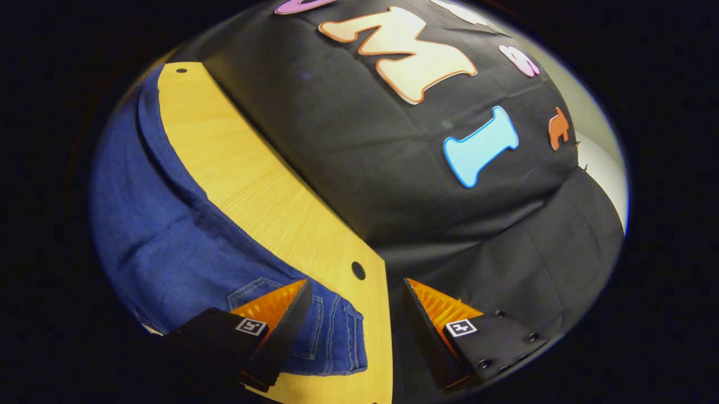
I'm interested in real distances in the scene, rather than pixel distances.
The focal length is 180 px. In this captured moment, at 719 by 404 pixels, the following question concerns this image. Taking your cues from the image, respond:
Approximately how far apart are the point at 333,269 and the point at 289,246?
120mm

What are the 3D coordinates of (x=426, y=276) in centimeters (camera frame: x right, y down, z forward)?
(30.5, 36.8, 73.6)

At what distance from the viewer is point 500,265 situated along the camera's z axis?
1.832 ft

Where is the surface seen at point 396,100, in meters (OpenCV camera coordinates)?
(0.079, -0.266, 0.327)

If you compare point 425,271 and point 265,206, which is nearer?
point 265,206

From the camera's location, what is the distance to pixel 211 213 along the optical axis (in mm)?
172

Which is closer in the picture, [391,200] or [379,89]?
[379,89]

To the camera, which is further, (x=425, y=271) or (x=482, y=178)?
(x=425, y=271)

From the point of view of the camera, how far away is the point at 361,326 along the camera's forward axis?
27.4cm

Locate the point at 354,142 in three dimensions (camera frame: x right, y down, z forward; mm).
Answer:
(-13, -167, 387)

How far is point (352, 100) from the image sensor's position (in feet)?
1.070

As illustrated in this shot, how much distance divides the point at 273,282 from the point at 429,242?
56.9 cm

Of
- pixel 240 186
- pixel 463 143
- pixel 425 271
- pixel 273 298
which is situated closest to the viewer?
pixel 273 298

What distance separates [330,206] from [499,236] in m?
0.750

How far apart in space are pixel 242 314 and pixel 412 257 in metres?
0.684

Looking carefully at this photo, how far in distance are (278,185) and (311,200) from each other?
11.0cm

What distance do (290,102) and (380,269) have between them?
1.993 ft

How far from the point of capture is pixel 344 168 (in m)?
0.428

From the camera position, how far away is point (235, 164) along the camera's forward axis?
267mm

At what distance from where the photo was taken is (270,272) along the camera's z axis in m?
0.215

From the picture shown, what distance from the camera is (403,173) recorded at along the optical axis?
1.424 feet

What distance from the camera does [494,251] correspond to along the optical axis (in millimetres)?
612

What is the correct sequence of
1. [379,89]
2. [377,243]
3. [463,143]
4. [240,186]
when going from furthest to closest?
[377,243]
[463,143]
[379,89]
[240,186]
